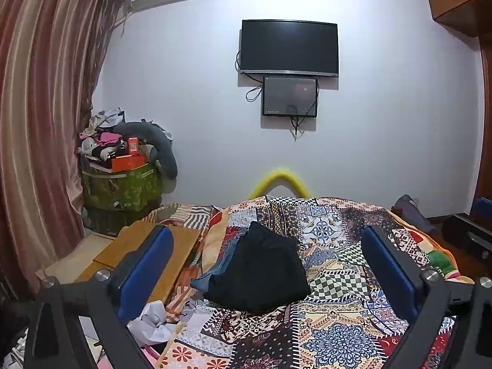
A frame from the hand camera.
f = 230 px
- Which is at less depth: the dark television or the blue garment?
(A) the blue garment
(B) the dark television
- A
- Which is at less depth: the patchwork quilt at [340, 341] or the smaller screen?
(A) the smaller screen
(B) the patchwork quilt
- B
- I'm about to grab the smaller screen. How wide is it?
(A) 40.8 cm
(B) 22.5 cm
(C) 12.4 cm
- A
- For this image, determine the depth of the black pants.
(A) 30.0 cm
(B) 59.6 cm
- B
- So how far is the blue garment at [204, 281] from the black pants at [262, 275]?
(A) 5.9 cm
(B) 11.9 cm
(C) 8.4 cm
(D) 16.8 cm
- D
